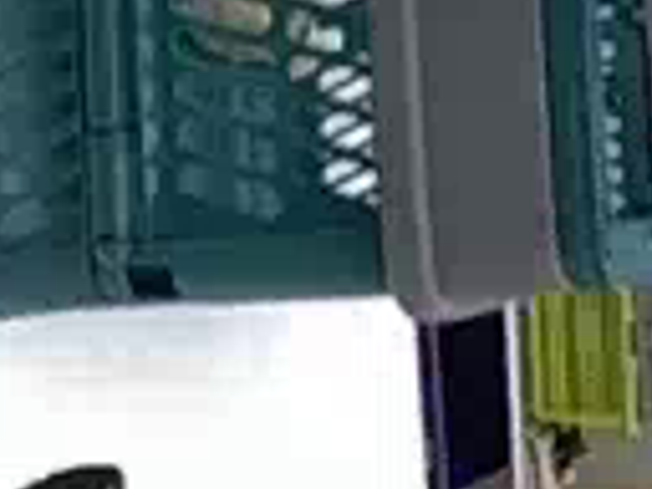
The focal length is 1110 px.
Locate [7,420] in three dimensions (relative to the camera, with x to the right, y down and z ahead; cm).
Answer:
(-11.1, 6.3, 43.9)

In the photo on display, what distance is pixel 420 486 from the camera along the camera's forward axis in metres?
0.789

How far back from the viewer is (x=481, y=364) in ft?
7.011

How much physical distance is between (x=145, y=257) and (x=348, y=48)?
0.267ft

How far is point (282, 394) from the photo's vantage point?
2.040 feet

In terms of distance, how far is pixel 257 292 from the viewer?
32.0 centimetres

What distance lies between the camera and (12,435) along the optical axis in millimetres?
442

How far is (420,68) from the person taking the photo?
28.5cm

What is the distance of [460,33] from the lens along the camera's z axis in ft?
0.918

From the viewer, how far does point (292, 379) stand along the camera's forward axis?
2.085 ft

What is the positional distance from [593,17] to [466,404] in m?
1.888

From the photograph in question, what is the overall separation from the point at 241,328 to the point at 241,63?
0.931ft

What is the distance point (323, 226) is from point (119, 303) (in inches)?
2.60

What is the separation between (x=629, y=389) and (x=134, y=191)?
1.765 meters

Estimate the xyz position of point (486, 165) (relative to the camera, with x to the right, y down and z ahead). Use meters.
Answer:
(0.041, -0.020, 0.278)

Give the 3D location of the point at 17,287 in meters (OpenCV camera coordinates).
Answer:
(-0.085, 0.012, 0.346)

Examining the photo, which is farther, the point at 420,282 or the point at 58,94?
the point at 58,94

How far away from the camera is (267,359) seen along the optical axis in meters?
0.609

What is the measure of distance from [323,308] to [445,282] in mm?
389
